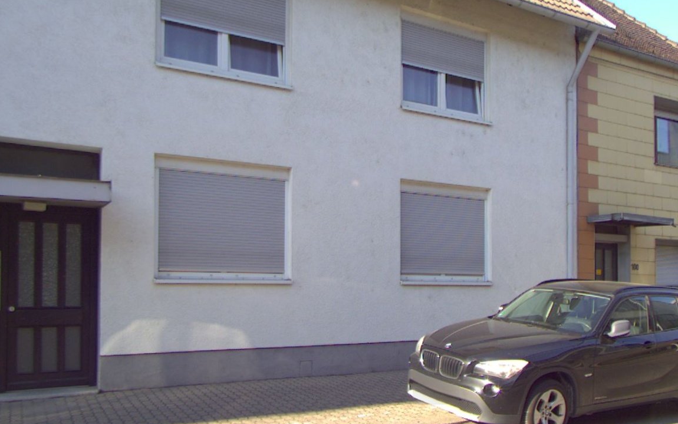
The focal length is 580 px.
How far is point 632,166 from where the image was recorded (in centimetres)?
1251

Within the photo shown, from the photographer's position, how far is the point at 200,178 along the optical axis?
8.05m

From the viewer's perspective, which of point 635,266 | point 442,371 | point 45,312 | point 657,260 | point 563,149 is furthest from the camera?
point 657,260

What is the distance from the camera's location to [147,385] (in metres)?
7.33

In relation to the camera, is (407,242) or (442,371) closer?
(442,371)

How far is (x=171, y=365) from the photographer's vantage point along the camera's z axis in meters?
7.50

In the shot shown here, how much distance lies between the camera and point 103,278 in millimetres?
7189

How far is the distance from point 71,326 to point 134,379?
3.31 ft

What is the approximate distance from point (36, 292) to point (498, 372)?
5579mm

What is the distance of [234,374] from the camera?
7850 mm

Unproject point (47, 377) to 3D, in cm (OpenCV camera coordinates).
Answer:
(-364, 198, 705)

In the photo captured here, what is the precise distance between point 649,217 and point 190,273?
32.7 feet

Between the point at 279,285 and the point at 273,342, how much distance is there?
806mm

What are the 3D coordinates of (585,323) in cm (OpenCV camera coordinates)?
(358, 156, 835)

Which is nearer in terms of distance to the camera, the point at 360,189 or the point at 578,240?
the point at 360,189

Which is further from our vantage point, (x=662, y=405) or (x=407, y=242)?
(x=407, y=242)

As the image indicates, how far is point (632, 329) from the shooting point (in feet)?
25.5

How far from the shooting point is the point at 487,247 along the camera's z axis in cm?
1036

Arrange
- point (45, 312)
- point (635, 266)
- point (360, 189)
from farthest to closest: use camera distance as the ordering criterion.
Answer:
point (635, 266), point (360, 189), point (45, 312)

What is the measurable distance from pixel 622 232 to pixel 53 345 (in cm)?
1093

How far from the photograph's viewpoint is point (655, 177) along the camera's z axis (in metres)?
12.8

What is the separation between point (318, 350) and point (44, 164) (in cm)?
445

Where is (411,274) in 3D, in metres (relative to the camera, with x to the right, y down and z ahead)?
(1.19, 1.00, 9.58)
